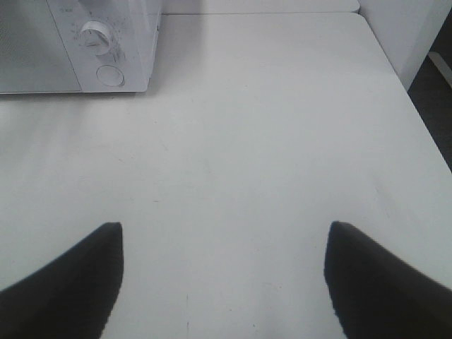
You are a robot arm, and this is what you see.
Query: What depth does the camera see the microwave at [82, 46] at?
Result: 45.1 cm.
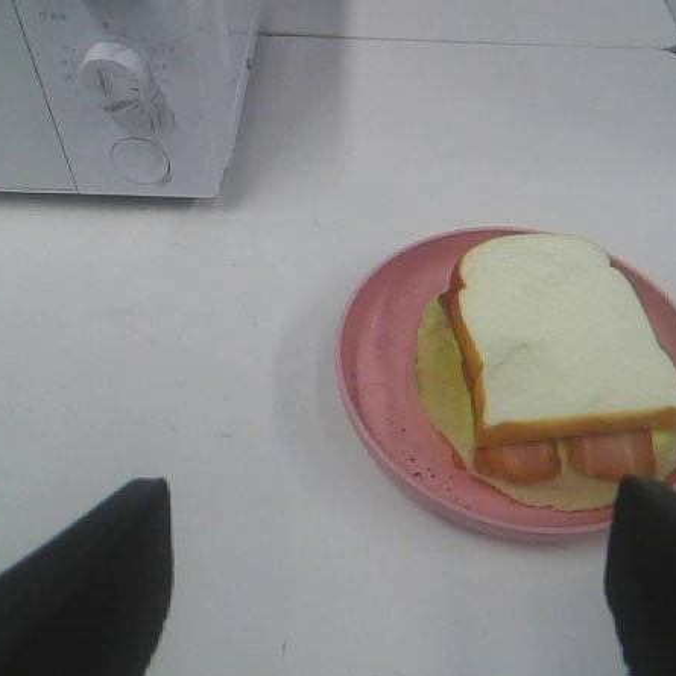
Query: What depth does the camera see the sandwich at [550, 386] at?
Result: 37.9 cm.
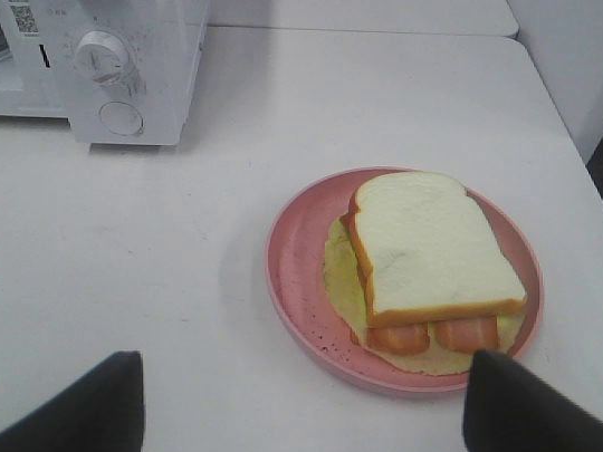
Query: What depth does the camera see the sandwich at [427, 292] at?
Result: 37.5 cm.
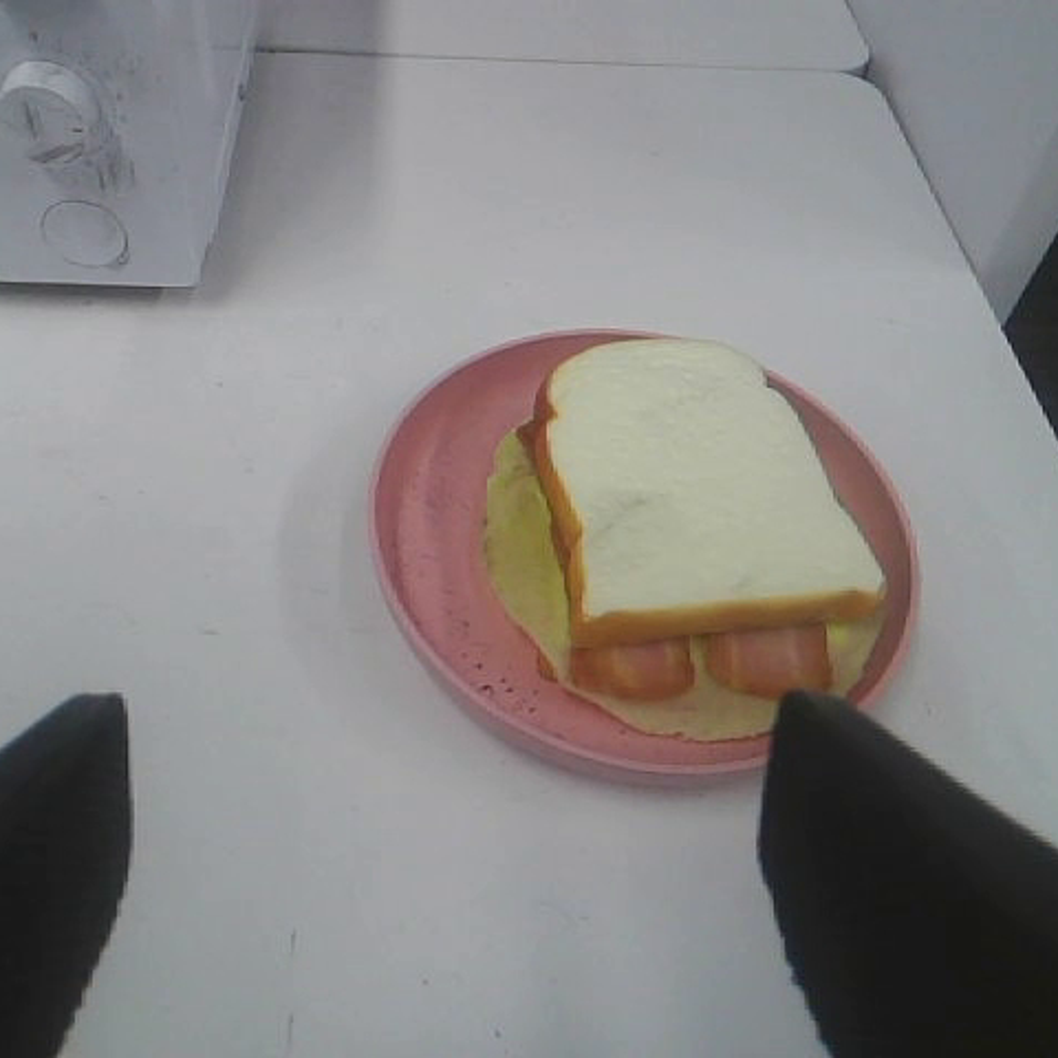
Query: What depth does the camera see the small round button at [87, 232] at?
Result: 48.8 cm.
